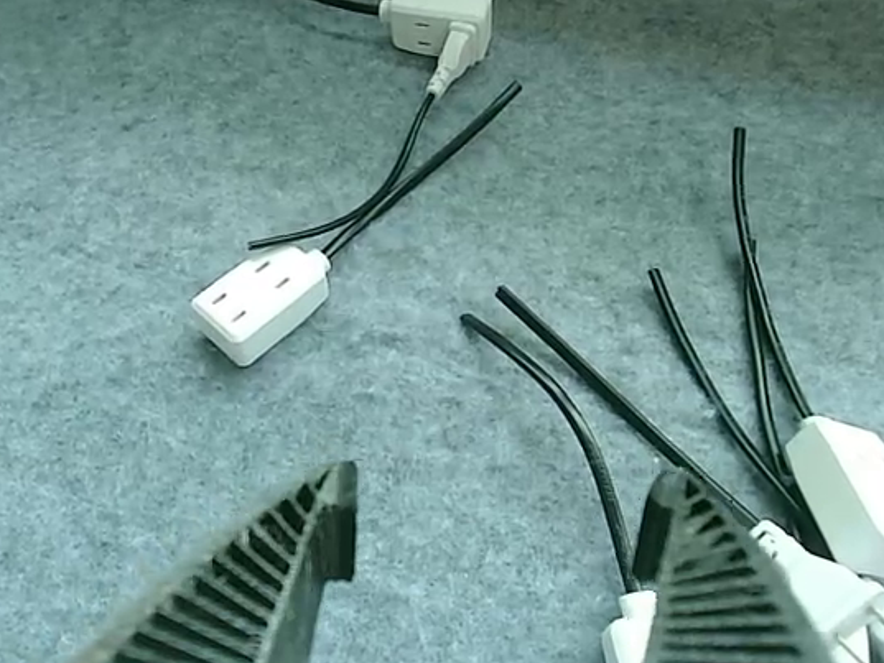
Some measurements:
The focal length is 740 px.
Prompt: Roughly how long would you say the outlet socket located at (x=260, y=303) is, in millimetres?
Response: Maybe 56 mm.

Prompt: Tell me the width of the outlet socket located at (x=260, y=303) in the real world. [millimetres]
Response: My estimate is 33 mm.

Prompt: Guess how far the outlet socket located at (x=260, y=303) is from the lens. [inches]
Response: The outlet socket located at (x=260, y=303) sits about 11 in away.

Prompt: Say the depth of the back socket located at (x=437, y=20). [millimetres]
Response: 366 mm.

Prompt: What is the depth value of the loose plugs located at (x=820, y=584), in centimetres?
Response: The loose plugs located at (x=820, y=584) sits about 22 cm away.

